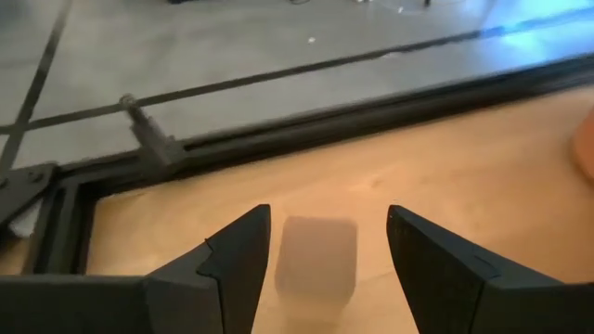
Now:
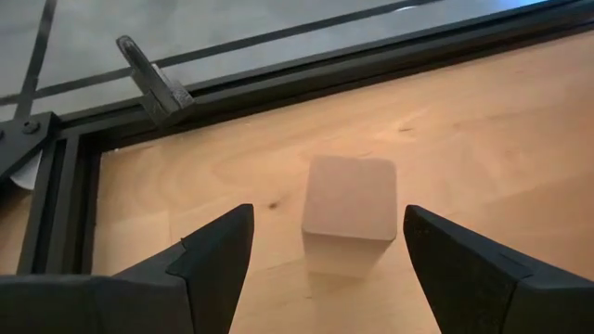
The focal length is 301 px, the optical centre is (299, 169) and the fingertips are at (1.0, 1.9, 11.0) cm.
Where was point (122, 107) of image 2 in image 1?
[120, 158]
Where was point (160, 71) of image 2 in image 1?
[156, 127]
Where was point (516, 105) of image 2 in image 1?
[478, 162]
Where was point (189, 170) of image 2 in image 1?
[178, 217]
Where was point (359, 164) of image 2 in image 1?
[327, 224]
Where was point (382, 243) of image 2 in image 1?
[344, 294]
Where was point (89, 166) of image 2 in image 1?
[84, 213]
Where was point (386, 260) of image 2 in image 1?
[353, 306]
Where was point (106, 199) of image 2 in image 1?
[97, 245]
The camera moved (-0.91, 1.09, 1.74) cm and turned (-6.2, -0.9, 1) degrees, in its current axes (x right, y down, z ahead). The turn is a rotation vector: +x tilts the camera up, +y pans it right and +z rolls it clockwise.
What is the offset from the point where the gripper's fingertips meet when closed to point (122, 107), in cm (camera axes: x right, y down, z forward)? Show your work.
In image 1: (120, 158)
Lens distortion: small
Without the rotation = (120, 158) rotated by (6.2, 0.9, -1) degrees = (124, 128)
Parallax in y = 128 - 107 = 21 px
Pixels from centre = 128 - 169 = -41 px
Depth = (focal length * move down - pixels from centre * move ahead) / parallax = (301 * 1.09 - (-41) * 1.74) / 21 = (328.09 - (-71.34)) / 21 = 399.43 / 21 = 19.0 cm
Right of the camera ~ -11.3 cm
Down from the camera ~ -4.0 cm
From the fingertips = (right, down, depth) - fingertips = (-11.3, -4.0, 19.0) - (1.0, 1.9, 11.0) = (-12.3, -5.9, 8.0) cm
If I closed now, would that point be between the fingertips? no
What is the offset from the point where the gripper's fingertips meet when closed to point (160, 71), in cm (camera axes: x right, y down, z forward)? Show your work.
In image 1: (156, 127)
Lens distortion: small
Without the rotation = (156, 127) rotated by (6.2, 0.9, -1) degrees = (158, 96)
Parallax in y = 96 - 71 = 25 px
Pixels from centre = 96 - 169 = -73 px
Depth = (focal length * move down - pixels from centre * move ahead) / parallax = (301 * 1.09 - (-73) * 1.74) / 25 = (328.09 - (-127.02)) / 25 = 455.11 / 25 = 18.2 cm
Right of the camera = (x - centre x) * depth / focal length = (160 - 299) * 18.2 / 301 = -8.4 cm
Down from the camera = (y - centre y) * depth / focal length = (71 - 169) * 18.2 / 301 = -5.9 cm
From the fingertips = (right, down, depth) - fingertips = (-8.4, -5.9, 18.2) - (1.0, 1.9, 11.0) = (-9.4, -7.8, 7.2) cm
If I closed now, would that point be between the fingertips? no
